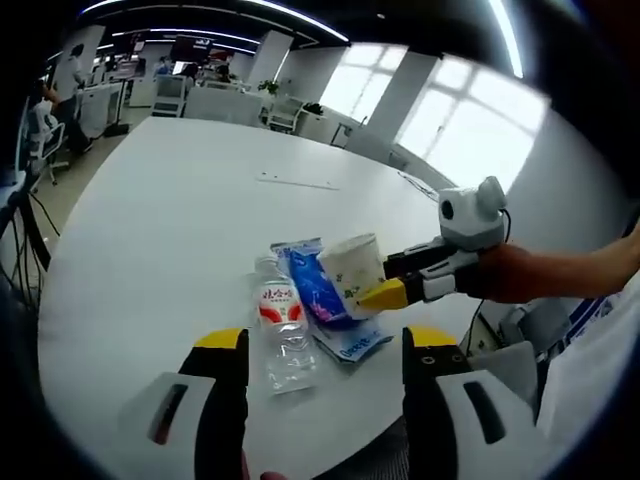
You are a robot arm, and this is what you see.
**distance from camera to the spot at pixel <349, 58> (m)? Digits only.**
3.183

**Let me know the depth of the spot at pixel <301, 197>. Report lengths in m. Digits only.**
0.529

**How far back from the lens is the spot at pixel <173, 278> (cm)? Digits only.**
21.8

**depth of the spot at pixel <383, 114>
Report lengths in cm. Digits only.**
276.4

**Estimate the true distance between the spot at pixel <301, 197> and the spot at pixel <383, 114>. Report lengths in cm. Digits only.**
301.9

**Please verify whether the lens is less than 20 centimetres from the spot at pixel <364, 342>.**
No

